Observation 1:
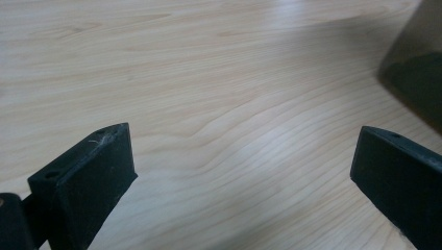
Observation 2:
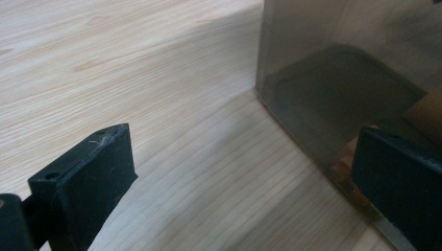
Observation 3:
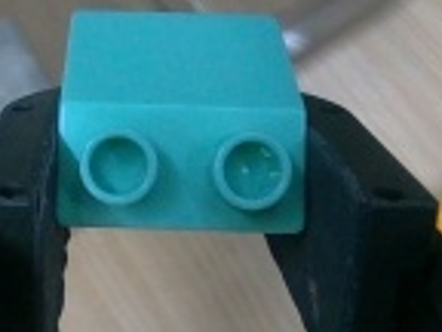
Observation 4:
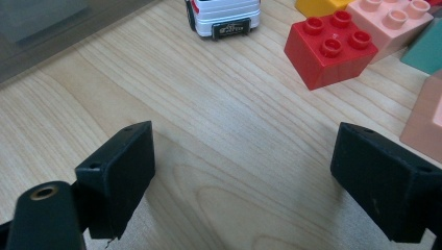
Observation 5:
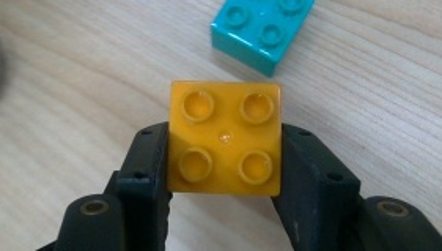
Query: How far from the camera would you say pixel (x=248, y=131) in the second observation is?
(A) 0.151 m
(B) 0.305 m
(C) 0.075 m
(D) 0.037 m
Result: (A)
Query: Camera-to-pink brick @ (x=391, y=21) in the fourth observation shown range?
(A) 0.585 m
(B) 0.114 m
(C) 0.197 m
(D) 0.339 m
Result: (B)
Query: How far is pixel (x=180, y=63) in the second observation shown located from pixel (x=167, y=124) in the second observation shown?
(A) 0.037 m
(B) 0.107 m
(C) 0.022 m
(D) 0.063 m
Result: (D)
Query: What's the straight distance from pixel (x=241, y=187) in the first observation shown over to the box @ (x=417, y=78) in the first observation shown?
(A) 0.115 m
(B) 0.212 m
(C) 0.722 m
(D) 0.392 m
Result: (B)
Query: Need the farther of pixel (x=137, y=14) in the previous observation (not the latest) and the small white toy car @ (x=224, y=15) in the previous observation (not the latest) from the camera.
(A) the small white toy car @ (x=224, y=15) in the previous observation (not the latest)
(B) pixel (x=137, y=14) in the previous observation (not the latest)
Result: (B)
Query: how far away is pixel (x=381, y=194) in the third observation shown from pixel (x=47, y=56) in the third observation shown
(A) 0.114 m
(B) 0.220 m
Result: (B)
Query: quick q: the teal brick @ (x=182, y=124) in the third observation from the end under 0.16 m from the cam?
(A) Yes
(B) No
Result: (A)
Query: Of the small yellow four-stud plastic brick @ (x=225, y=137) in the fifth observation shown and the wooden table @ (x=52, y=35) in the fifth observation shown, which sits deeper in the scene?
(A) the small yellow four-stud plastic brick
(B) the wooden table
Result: (B)
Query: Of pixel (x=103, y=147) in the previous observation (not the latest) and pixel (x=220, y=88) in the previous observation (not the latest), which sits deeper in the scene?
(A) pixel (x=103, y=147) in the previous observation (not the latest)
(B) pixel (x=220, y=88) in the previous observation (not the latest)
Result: (B)
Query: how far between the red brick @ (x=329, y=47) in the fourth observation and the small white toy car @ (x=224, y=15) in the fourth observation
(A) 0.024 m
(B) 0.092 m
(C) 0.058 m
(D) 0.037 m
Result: (C)
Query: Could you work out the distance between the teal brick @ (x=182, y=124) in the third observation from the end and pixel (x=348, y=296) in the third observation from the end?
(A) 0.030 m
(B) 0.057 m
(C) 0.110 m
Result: (A)
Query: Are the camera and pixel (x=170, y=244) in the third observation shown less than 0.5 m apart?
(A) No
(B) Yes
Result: (B)
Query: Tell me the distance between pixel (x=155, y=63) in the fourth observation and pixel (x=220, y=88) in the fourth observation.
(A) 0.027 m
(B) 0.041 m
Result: (B)
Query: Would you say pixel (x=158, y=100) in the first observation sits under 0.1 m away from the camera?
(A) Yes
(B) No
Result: (B)
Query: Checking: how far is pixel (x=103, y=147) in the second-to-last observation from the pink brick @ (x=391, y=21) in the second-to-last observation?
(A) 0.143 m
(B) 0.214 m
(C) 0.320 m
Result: (A)
